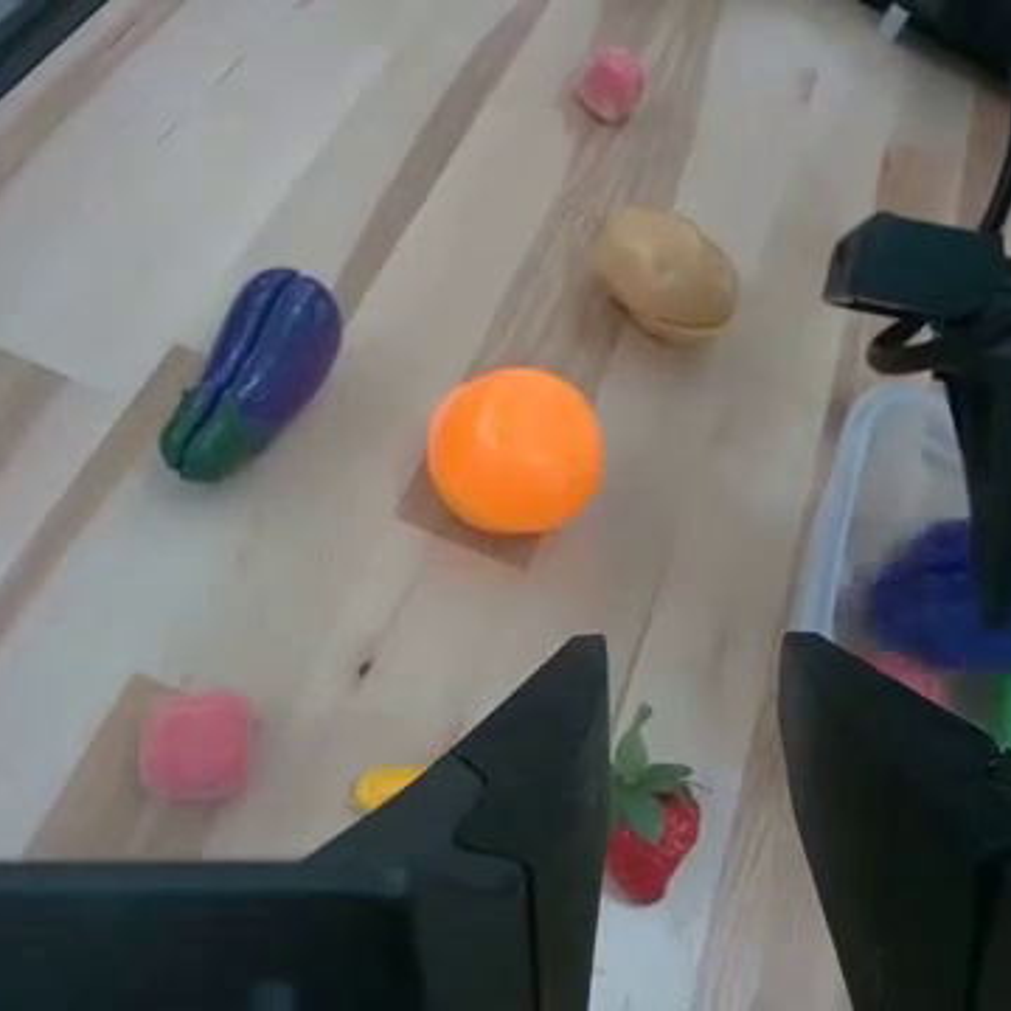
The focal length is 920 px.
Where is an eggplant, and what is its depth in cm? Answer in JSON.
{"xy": [256, 369], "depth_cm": 26.8}
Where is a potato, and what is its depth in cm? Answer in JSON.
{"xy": [664, 271], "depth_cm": 33.2}
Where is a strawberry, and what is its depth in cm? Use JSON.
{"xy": [655, 827], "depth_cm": 24.4}
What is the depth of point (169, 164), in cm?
32.5
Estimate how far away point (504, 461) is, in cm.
26.7
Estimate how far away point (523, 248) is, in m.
0.36
